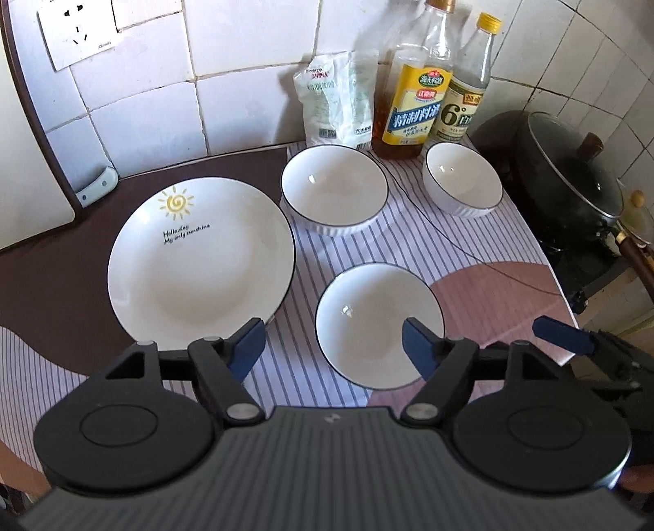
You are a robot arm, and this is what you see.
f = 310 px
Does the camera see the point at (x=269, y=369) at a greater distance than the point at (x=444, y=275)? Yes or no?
no
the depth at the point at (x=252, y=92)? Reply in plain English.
About 34.6 cm from the camera.
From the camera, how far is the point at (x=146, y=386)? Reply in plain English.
Around 6.3 cm.
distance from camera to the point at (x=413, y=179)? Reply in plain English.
Roughly 42.5 cm from the viewpoint.
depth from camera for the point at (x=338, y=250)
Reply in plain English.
That's 35.6 cm.
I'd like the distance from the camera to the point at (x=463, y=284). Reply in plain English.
35.6 cm.
